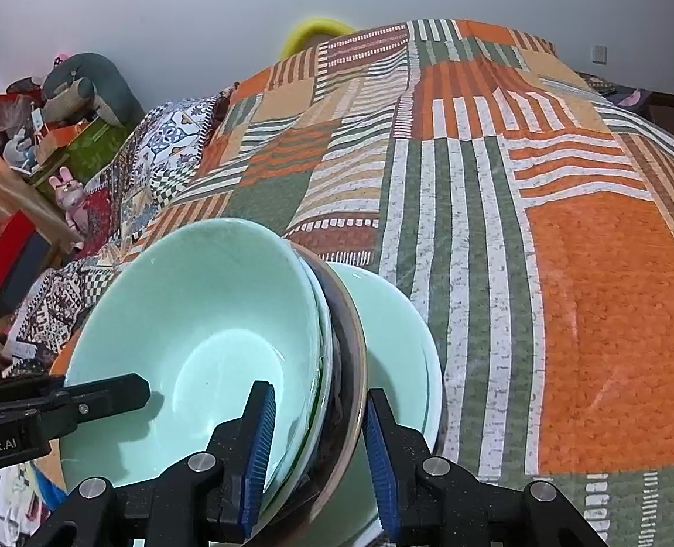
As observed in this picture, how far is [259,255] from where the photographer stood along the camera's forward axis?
0.485ft

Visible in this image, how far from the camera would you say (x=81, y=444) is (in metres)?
0.13

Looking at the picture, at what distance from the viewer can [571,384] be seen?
0.509 feet

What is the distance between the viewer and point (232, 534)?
5.8 cm

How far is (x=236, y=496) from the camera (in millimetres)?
65

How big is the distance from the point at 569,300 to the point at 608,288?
0.099ft

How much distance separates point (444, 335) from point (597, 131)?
0.860ft

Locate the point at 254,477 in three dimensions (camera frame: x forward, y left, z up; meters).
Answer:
(0.075, 0.019, -0.048)

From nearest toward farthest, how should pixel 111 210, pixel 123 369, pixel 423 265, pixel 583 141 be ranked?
pixel 123 369 → pixel 423 265 → pixel 583 141 → pixel 111 210

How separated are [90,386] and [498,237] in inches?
9.88

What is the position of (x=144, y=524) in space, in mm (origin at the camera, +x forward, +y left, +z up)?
(56, 42, -54)

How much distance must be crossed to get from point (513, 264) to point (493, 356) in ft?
0.21

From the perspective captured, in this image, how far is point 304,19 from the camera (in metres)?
1.22

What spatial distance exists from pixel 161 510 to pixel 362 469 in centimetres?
10.5

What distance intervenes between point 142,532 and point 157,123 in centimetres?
93.6

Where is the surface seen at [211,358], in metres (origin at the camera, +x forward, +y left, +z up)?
(0.171, 0.063, -0.042)

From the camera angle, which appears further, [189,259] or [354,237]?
[354,237]

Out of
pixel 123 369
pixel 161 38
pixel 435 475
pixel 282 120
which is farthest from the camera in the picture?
pixel 161 38

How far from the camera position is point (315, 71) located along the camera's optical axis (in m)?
0.68

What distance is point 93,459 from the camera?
0.423 ft

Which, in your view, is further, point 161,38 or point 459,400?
point 161,38

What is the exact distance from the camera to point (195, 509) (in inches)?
2.26

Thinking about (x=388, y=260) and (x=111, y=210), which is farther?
(x=111, y=210)
